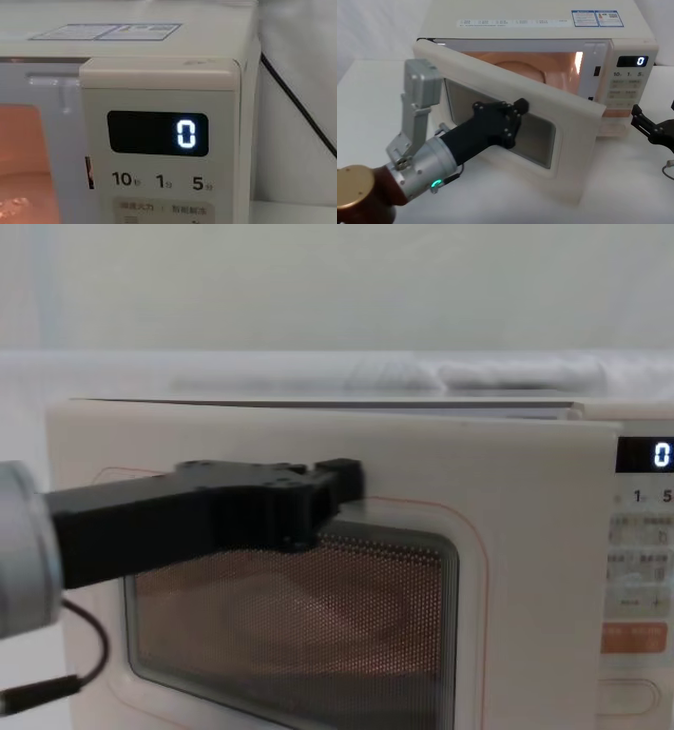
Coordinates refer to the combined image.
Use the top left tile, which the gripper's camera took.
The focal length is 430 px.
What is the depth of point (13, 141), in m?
0.581
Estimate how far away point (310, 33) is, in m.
0.455
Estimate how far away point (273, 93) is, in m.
0.496
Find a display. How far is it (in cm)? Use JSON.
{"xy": [157, 132], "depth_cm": 22.0}
